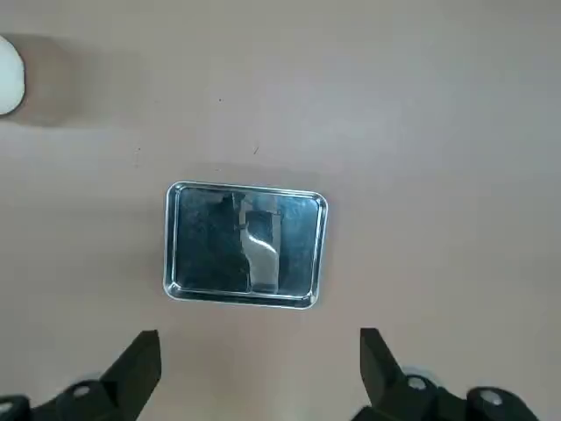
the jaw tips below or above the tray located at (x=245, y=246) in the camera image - below
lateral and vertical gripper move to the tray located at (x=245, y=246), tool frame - left 5.4 centimetres, down 5.2 centimetres
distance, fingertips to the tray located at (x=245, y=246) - 42.7 centimetres
